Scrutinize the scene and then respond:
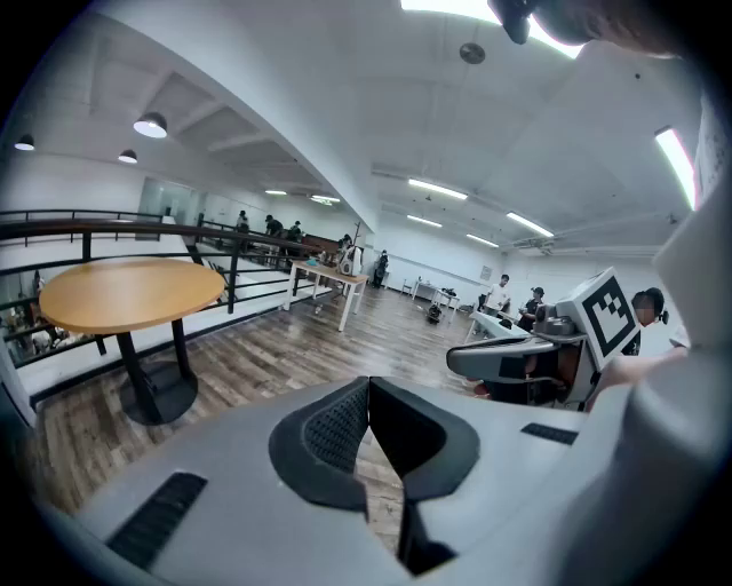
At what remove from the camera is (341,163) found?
2736mm

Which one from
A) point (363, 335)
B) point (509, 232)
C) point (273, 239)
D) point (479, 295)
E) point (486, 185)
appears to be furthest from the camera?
point (479, 295)

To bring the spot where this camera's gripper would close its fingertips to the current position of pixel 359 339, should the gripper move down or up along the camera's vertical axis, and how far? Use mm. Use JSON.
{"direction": "down", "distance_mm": 598}

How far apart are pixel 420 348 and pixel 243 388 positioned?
2.288 metres

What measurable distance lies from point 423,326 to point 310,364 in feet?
9.015

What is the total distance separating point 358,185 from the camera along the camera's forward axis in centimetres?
382.3

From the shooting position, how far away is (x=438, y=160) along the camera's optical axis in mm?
3040

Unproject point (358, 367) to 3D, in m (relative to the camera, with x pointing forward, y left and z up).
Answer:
(1.658, 0.094, -0.778)

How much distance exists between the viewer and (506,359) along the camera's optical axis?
124 mm

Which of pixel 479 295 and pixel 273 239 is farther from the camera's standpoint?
pixel 479 295

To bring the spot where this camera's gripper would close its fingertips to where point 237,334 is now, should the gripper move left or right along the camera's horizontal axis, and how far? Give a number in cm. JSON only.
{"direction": "left", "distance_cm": 133.6}

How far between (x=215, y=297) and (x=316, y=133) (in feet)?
8.199

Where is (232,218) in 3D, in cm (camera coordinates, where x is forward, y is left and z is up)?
(508.7, 493.8, 268.1)

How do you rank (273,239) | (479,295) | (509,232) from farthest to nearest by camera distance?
(479,295), (509,232), (273,239)

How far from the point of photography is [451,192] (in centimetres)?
293.7

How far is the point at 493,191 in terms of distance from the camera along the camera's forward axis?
128.36 inches

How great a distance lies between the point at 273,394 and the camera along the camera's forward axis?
1.027 m

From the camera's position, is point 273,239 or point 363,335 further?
point 363,335

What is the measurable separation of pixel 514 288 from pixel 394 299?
425.6cm

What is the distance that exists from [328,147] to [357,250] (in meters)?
1.750

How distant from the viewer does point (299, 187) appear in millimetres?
5384

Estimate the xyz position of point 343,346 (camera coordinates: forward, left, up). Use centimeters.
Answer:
(199.1, 28.8, -65.7)

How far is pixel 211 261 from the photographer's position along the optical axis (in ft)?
14.635

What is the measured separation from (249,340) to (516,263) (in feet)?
24.790

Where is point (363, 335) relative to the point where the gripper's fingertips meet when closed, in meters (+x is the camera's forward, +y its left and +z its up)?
(2.302, 0.076, -0.585)

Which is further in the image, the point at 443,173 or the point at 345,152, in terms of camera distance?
the point at 443,173

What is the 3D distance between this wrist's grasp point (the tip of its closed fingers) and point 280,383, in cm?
139.9
